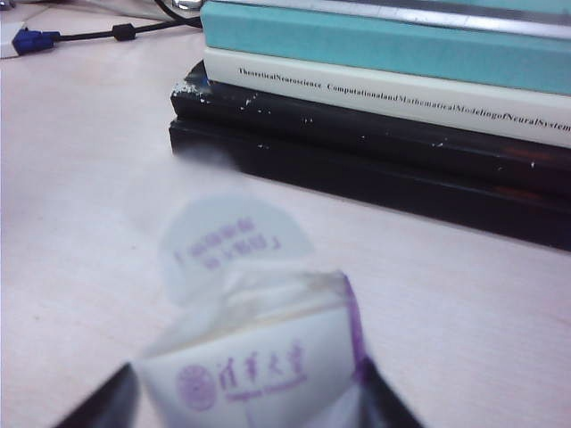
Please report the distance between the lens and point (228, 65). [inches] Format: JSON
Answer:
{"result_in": 10.9}
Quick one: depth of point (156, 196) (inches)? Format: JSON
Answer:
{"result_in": 11.1}
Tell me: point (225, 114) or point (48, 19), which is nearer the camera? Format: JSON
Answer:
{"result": "point (225, 114)"}
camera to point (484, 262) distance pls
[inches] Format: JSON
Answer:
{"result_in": 9.2}
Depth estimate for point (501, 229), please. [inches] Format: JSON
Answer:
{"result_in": 9.6}
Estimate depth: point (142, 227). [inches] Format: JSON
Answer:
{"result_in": 10.3}
